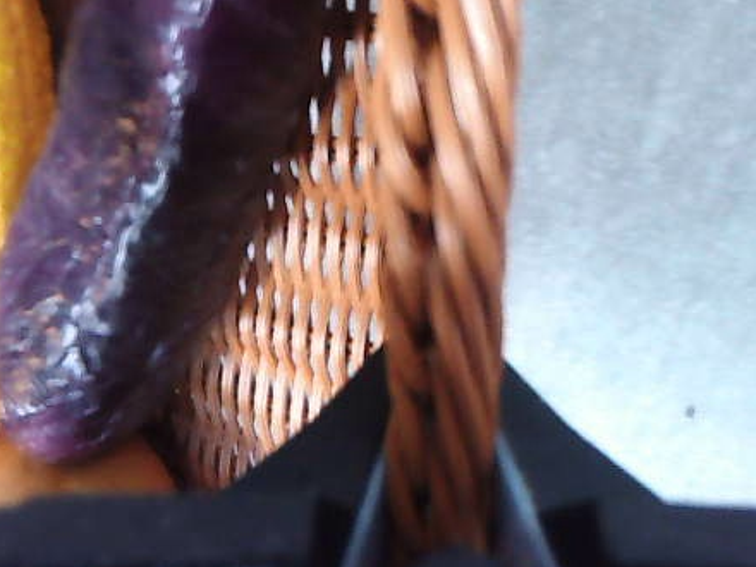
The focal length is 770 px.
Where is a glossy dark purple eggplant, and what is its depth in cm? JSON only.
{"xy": [193, 57], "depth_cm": 13.5}
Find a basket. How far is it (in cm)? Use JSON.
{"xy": [399, 167], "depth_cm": 8.8}
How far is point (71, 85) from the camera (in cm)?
14.9
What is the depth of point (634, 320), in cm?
31.2
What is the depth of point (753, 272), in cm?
29.4
